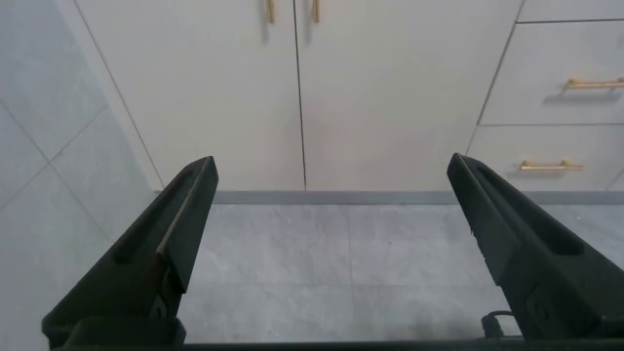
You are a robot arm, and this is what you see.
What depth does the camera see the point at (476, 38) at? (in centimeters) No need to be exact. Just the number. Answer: 63
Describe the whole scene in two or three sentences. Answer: White cabinets with gold-colored handles stretch across the top of the view, with drawers on the right and a grey surface with thin lines on the left. Below them is a pale grey tiled floor. The two black jaws of a gripper reach in from the bottom corners, with nothing held between them.
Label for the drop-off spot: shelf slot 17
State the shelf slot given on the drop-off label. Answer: Shelf slot 17
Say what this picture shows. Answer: It shows a gripper's two dark jaws in front of white cabinets with gold-colored handles, above a bare grey tiled floor.
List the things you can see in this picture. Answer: White cabinet doors and drawers with gold-colored handles, a grey tiled floor, a grey panel on the left, and two dark gripper jaws are in view.
